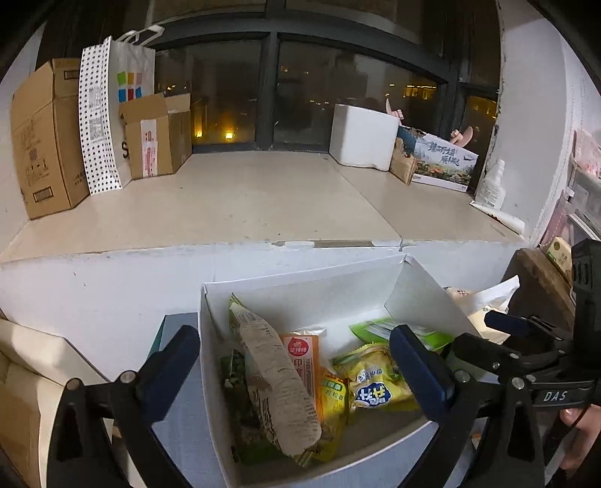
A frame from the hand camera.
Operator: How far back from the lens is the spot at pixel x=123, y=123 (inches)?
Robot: 14.5 in.
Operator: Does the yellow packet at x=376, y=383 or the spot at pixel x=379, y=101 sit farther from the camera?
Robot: The spot at pixel x=379, y=101.
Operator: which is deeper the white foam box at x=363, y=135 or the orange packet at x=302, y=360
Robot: The white foam box.
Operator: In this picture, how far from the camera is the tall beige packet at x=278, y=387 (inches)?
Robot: 7.5 in.
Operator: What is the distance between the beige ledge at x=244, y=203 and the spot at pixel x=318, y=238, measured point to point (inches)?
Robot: 5.9 in.
